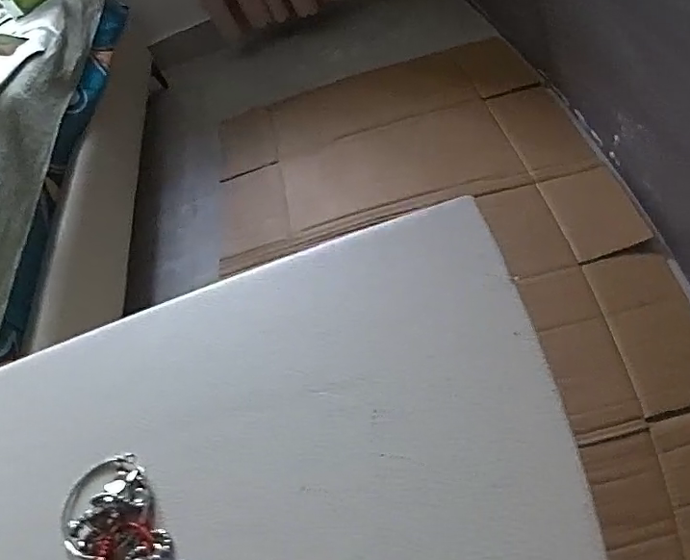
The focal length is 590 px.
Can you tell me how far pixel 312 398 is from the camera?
0.241 meters

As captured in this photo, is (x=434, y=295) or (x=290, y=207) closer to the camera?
(x=434, y=295)

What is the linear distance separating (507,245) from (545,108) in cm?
35.8

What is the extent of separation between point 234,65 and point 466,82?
667mm

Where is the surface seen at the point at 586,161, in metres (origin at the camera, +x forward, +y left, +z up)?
(0.919, -0.406, 0.210)

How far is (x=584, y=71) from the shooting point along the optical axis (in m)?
0.875

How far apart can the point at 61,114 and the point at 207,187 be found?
1.220 ft

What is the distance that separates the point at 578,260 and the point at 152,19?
133.3 cm

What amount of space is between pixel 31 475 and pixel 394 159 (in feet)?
2.921

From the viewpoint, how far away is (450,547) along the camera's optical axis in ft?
0.604

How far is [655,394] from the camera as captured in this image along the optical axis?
641 mm

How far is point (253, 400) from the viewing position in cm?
25.0

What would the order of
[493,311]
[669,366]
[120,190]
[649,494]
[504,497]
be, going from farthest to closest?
[120,190] > [669,366] > [649,494] > [493,311] > [504,497]

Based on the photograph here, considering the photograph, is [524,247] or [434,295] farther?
[524,247]

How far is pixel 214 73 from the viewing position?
5.017 feet

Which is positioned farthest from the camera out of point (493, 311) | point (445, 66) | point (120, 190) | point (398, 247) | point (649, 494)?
point (445, 66)

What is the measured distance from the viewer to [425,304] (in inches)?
10.02

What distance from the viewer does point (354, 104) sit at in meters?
1.209

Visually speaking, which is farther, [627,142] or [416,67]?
[416,67]

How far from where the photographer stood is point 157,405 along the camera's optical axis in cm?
26.4

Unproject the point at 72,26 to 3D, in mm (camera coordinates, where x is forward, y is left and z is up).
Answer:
(1015, 489, 531)

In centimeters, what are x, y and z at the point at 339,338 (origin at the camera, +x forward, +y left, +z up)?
(25.7, 0.3, -2.5)

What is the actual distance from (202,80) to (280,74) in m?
0.255
